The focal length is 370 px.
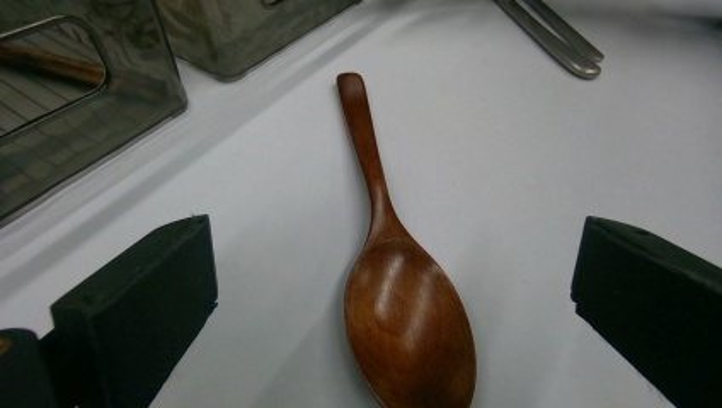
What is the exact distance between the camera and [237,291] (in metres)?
0.14

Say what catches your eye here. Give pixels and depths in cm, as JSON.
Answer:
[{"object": "wooden spoon", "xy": [401, 298], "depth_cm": 13.0}]

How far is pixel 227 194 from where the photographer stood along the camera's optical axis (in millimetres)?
167

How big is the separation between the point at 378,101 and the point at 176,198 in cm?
12.0

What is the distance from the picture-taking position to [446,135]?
0.661 ft

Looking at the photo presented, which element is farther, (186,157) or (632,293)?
(186,157)

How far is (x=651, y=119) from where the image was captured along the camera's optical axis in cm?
22.2

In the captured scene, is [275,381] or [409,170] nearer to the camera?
[275,381]

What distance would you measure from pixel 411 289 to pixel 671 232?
0.14 meters

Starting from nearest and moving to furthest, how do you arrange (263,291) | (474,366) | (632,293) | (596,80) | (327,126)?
(632,293) → (474,366) → (263,291) → (327,126) → (596,80)

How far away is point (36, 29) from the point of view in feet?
0.42

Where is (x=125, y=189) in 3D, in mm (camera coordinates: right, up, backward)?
(-106, 7, -165)

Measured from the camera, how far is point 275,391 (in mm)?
121

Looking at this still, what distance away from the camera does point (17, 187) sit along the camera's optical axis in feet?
0.49

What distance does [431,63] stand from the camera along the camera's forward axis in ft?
0.79

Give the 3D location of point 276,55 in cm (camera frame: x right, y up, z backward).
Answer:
(-5.4, 9.6, -23.6)

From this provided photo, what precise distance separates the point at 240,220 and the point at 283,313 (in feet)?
0.15

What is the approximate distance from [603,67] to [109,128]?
0.30 meters
